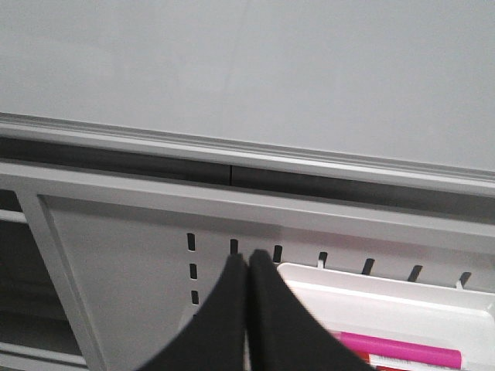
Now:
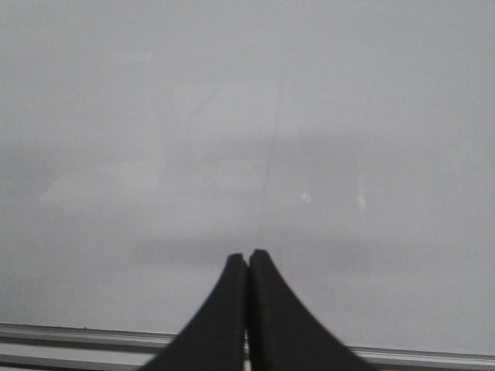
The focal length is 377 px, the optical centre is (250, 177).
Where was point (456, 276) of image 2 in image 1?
[478, 31]
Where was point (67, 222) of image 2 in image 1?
out of view
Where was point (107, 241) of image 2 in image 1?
out of view
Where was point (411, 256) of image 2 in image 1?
out of view
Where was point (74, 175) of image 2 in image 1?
out of view
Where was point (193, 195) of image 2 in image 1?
out of view
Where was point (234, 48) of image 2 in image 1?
out of view
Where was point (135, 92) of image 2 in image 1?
out of view
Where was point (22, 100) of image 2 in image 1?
out of view
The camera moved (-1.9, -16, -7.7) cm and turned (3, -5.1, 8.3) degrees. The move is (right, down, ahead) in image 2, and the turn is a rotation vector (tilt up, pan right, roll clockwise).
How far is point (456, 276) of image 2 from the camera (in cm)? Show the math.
Same point in image 1: (478, 31)
Lens distortion: small
Without the rotation = (478, 31) rotated by (-3, 5.1, -8.3) degrees = (497, 11)
Parallax in y = 11 - 276 = -265 px
Pixels from centre = 11 - 177 = -166 px
Depth = (focal length * move down - pixels from centre * move ahead) / parallax = (377 * (-16) - (-166) * (-7.7)) / (-265) = (-6032 - 1278.2) / (-265) = -7310.2 / (-265) = 27.6 cm
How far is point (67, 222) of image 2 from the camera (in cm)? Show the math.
Same point in image 1: out of view, so can't triangulate
Depth: about 29.6 cm
